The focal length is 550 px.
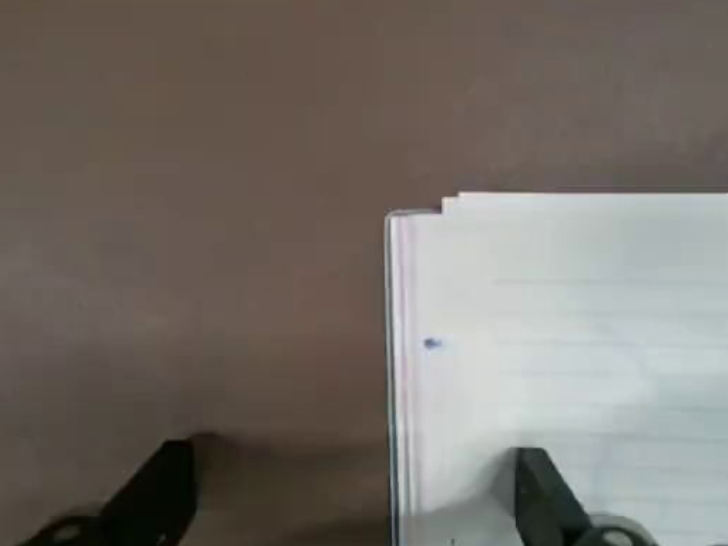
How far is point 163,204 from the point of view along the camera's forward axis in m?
0.153

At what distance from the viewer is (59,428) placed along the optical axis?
0.507 feet

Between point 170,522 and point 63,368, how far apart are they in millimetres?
56

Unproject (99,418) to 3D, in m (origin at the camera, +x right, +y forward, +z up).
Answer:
(-0.073, 0.154, -0.040)

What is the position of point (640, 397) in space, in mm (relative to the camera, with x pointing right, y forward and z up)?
(71, 139, -32)

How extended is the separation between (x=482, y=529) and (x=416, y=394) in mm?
39

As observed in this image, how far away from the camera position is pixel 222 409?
15.1 centimetres

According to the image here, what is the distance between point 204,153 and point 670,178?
126mm

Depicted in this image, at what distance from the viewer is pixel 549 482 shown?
11.7 centimetres

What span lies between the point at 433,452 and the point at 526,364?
33 millimetres

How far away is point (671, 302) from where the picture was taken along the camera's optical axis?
0.138 m

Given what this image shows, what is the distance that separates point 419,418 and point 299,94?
9.2 centimetres

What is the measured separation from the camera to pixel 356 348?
14.9 centimetres

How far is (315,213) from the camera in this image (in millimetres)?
150

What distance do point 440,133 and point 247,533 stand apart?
4.74 inches

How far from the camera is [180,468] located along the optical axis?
0.436ft

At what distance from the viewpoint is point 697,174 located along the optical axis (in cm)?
14.3

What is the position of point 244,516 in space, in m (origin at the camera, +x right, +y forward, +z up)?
(-0.032, 0.151, -0.066)
